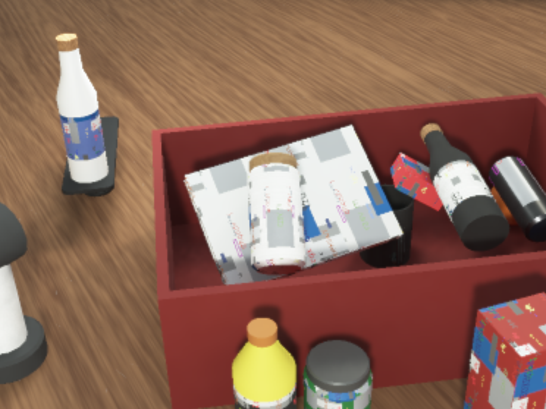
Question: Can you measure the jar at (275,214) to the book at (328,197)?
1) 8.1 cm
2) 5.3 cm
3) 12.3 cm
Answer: 3) 12.3 cm

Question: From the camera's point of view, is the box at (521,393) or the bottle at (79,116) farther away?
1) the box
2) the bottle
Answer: 2) the bottle

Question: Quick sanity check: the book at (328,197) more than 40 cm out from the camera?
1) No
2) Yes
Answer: 2) Yes

